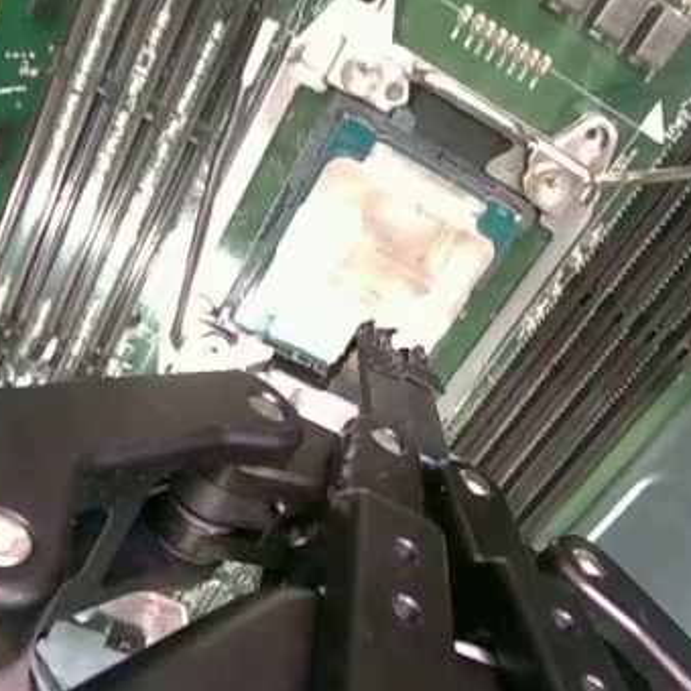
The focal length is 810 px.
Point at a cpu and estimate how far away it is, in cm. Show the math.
Pixel: (379, 255)
Endpoints: (320, 358), (430, 175)
Size in the image = √((430 − 320)² + (358 − 175)²) = 214 px
Real size ≈ 4.8 cm
Depth = focal length × real size / size in the image = 810 × 4.8 / 214 = 18.2 cm
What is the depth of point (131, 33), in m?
0.16
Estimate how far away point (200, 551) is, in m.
0.11
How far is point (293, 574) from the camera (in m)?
0.10
